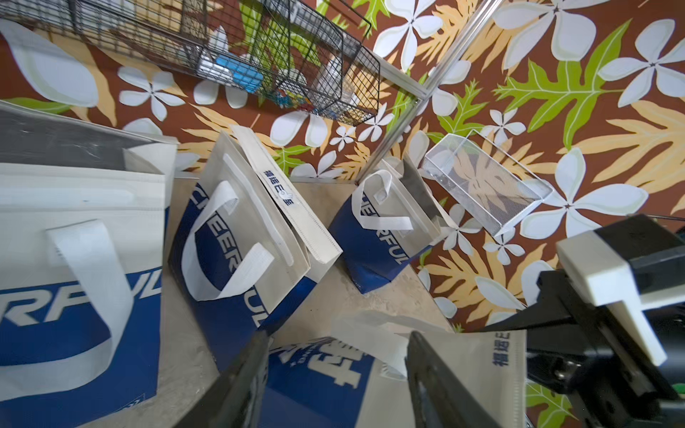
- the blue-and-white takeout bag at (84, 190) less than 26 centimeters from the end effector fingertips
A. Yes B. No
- A
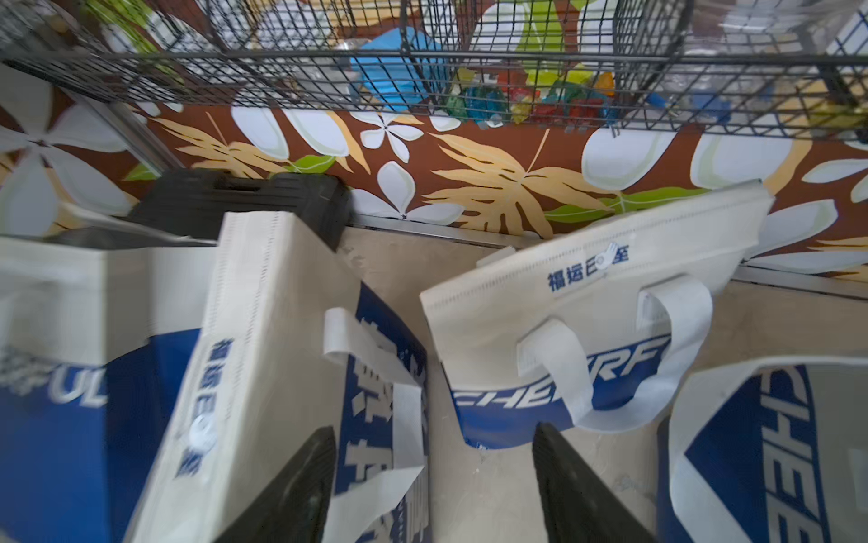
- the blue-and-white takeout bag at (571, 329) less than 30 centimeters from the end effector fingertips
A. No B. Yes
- B
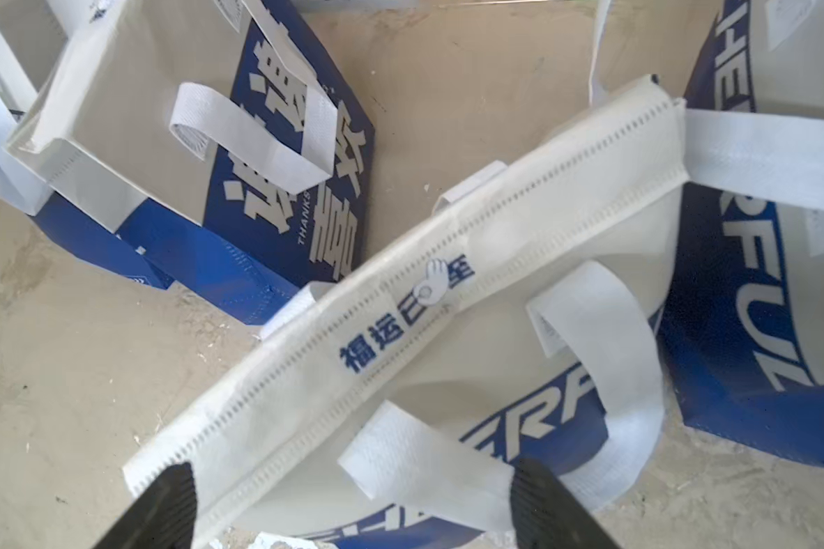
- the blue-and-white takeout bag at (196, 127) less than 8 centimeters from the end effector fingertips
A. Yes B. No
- B
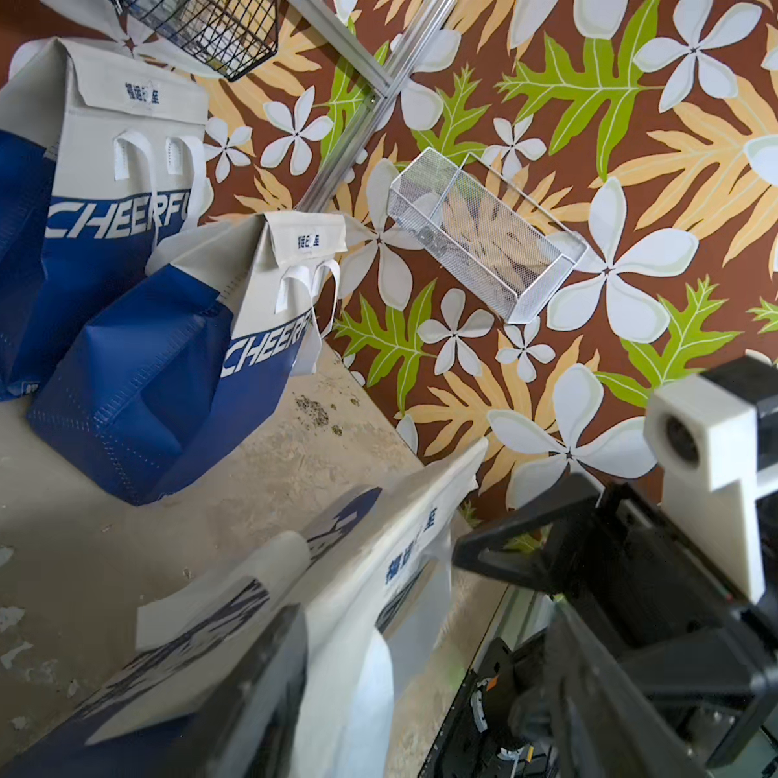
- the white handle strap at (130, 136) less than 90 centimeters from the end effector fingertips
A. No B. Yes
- B
